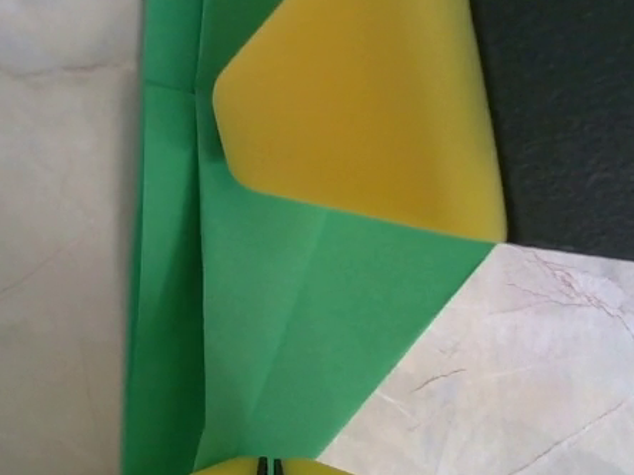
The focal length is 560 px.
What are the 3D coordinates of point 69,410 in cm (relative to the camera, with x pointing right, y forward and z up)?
(-3.6, 7.7, -2.5)

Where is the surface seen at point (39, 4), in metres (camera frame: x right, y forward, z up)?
(-0.036, 0.072, 0.030)

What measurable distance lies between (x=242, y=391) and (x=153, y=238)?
2.9 centimetres

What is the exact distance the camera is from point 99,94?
0.078 meters

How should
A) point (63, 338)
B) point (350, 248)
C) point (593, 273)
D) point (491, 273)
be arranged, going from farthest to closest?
point (593, 273)
point (491, 273)
point (350, 248)
point (63, 338)

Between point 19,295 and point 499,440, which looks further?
point 499,440

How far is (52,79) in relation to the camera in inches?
2.89

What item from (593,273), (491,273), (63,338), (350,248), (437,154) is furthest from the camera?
(593,273)

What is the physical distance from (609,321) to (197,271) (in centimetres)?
15.8

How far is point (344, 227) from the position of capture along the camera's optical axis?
0.104 metres

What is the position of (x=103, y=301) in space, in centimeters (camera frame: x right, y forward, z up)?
(-3.1, 8.0, -0.9)

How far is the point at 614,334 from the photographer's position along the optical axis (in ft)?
0.640

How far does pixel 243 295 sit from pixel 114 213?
0.024 m

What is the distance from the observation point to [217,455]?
0.284 ft

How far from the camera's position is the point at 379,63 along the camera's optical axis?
0.183 ft

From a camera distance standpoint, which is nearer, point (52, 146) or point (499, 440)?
point (52, 146)

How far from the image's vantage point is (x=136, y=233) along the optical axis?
8.2 centimetres

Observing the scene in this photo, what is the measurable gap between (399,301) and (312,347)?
0.024 metres

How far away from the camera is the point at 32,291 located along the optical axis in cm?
7.3

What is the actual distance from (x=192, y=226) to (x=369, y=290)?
0.040 meters

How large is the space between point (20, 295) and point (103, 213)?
0.64 inches

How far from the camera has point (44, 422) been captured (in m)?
0.075
